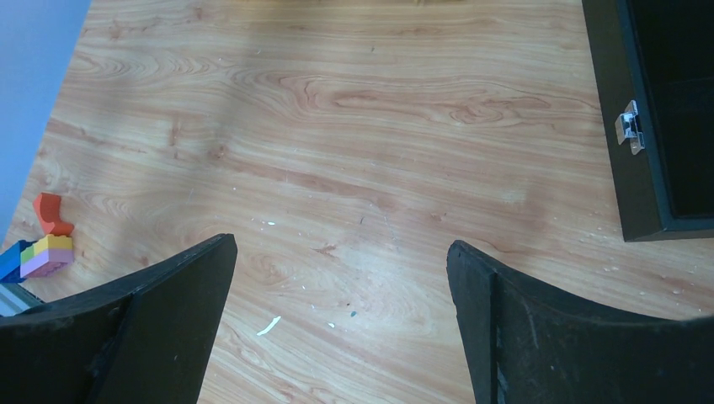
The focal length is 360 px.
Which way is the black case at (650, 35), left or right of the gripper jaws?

My answer: right.

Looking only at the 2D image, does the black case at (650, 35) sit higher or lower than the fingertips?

In the 2D image, the black case at (650, 35) appears higher than the fingertips.

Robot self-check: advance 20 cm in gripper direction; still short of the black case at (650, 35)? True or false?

False

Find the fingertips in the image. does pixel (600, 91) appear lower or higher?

Pixel (600, 91) is higher in the image.

